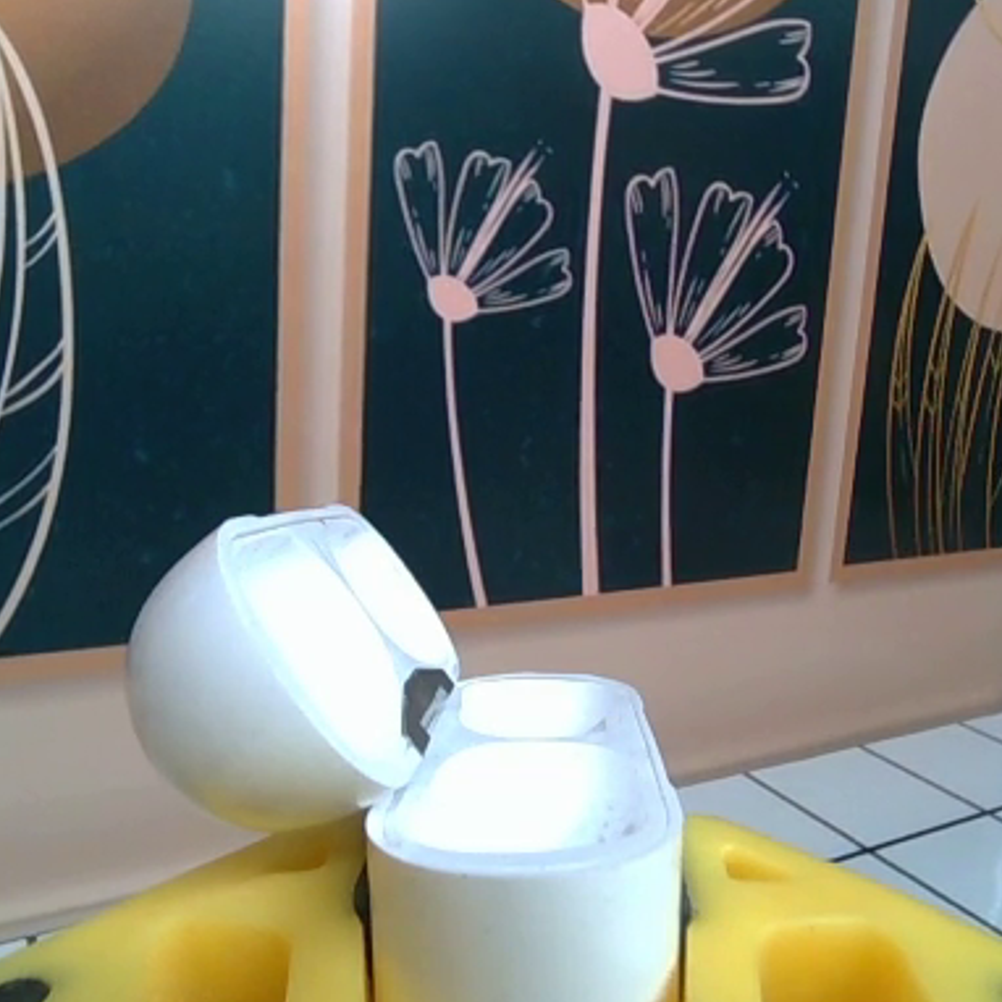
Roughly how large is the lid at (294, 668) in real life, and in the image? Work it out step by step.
Actual size: about 2.6 cm
Edge pixels: (167, 775), (407, 575)
Apparent size = sqrt((407 - 167)^2 + (775 - 575)^2) = 312 px
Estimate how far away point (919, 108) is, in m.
0.660
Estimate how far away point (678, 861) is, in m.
0.068
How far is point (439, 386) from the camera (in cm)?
53.2
